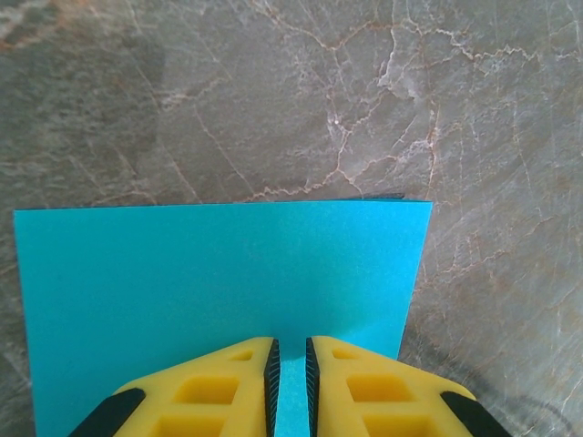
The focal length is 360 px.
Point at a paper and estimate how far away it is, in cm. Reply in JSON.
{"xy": [134, 291], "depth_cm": 7.0}
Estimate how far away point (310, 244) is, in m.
0.09
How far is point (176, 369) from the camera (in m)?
0.07
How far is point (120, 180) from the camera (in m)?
0.06
